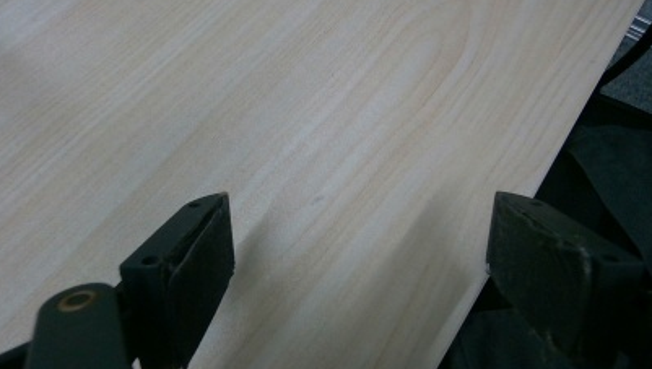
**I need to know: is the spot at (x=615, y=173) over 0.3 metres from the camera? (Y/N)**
N.

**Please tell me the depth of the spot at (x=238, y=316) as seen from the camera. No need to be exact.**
0.10 metres.

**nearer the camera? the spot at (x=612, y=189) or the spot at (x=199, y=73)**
The spot at (x=199, y=73).

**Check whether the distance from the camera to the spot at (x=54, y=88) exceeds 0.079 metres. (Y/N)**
Y.

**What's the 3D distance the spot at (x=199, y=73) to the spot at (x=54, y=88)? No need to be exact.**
0.05 metres.

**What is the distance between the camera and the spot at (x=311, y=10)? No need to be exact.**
0.15 metres.

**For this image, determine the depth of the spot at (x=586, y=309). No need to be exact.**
0.06 metres.

